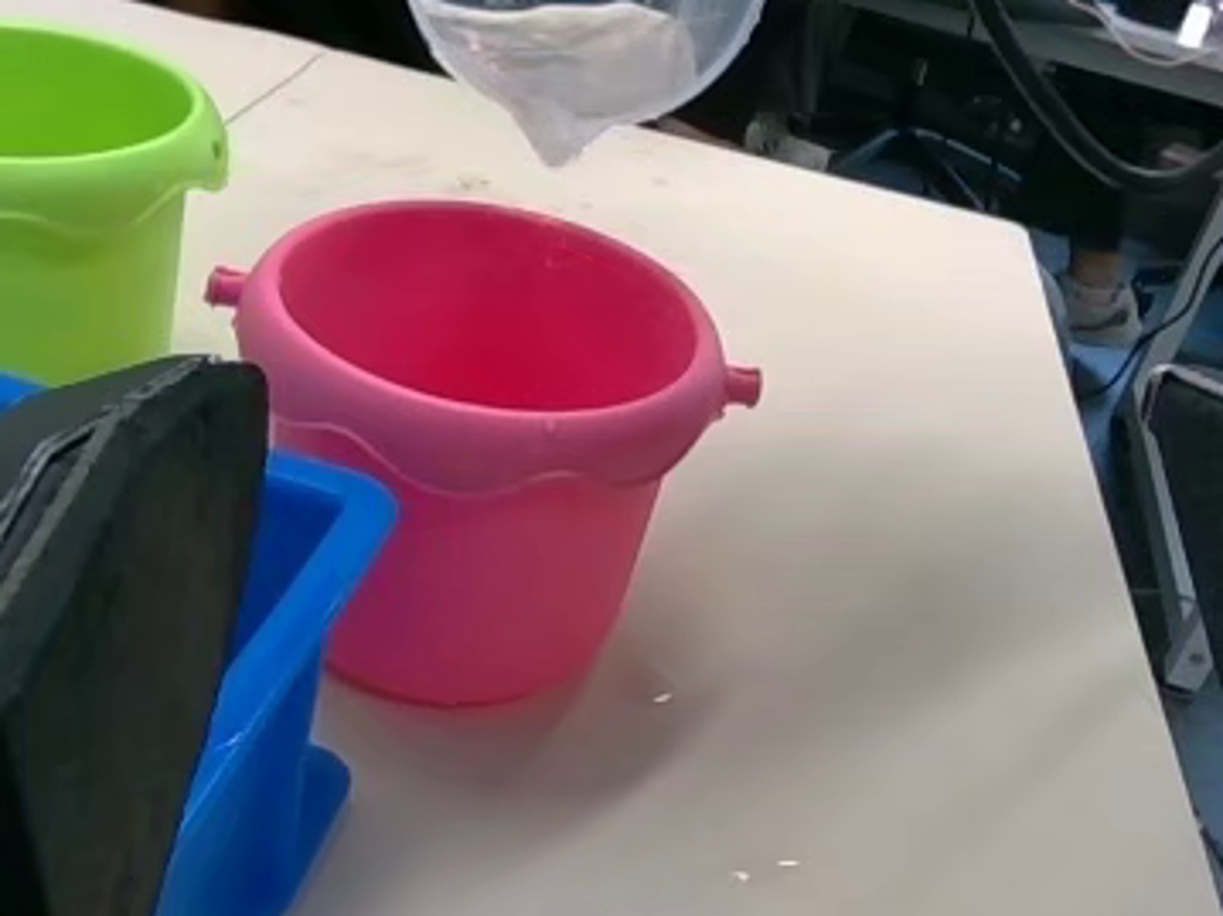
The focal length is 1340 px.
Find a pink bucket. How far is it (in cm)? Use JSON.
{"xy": [495, 362], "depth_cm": 34.3}
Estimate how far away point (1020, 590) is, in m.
0.39
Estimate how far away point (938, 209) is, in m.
0.65
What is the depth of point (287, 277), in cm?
29.4
